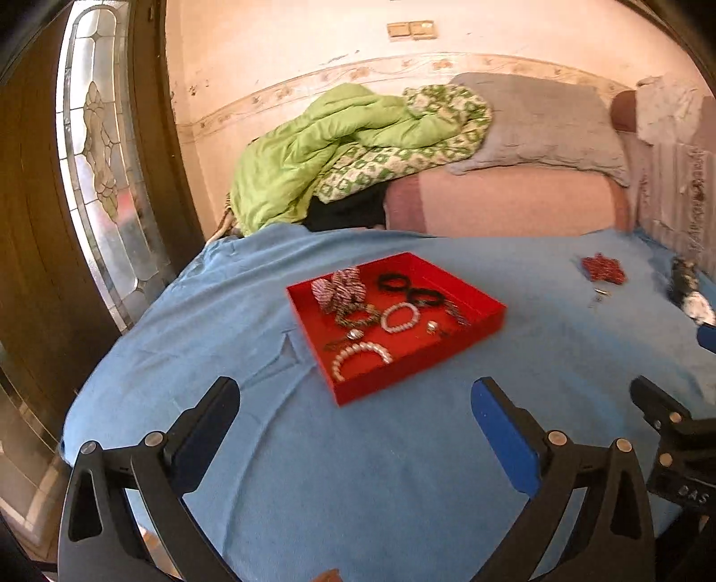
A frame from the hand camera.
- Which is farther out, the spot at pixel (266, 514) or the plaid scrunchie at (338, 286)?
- I'd go with the plaid scrunchie at (338, 286).
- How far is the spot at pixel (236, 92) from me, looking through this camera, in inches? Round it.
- The depth is 33 in.
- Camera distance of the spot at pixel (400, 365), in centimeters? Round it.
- The depth is 27 cm.
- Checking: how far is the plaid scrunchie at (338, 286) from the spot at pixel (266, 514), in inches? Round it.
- I get 13 in.
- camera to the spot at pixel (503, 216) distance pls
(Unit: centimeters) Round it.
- Roughly 64 cm.
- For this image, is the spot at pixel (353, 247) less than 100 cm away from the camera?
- Yes.
